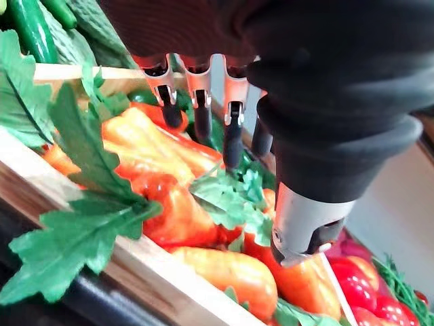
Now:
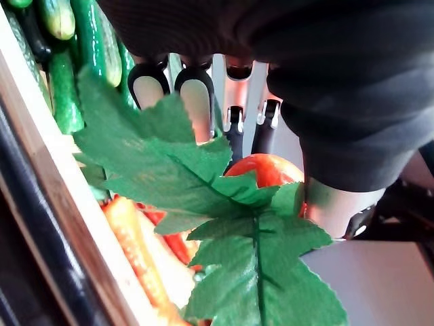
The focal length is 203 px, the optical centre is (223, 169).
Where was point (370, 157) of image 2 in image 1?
on the gripper
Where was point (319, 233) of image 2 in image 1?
moved
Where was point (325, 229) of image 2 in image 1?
moved
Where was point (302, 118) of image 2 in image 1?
on the gripper
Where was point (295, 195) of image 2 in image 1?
moved
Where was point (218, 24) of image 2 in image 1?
on the gripper
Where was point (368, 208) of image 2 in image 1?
on the gripper
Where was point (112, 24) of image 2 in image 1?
on the gripper
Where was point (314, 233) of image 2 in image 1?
moved
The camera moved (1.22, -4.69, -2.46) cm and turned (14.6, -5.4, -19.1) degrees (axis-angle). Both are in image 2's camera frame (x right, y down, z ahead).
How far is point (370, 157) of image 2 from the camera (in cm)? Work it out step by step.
Same point in image 1: it moves with the camera, so can't triangulate
Depth ≈ 6.0 cm
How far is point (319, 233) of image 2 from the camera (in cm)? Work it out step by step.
Same point in image 1: it moved, so can't triangulate
Depth ≈ 8.6 cm
